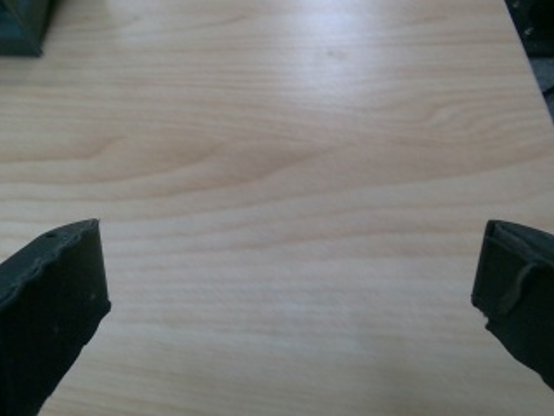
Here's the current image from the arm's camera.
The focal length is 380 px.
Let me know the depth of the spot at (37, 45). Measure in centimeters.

20.7 centimeters, roughly.

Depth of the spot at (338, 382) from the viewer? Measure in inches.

Maybe 4.8 inches.

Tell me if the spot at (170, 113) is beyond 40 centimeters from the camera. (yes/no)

no

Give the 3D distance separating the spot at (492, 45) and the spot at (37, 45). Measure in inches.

Around 9.8 inches, point to point.

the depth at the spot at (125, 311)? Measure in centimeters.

Approximately 13.4 centimeters.

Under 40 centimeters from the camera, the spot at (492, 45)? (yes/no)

yes

